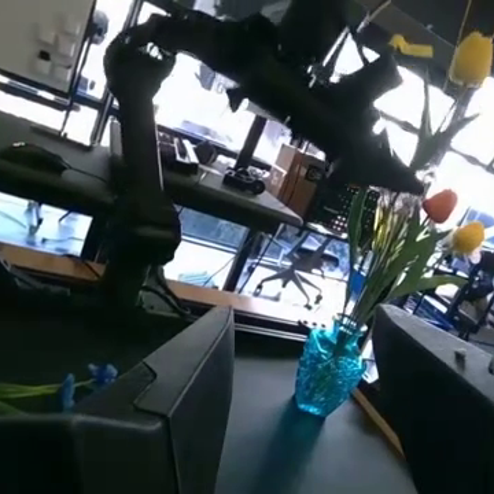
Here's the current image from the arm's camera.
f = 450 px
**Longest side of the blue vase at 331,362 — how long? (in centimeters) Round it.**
13 centimeters

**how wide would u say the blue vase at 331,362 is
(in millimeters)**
78 millimeters

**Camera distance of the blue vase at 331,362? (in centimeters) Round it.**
55 centimeters

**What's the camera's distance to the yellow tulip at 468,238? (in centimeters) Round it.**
53 centimeters

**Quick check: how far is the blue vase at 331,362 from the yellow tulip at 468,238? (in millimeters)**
223 millimeters

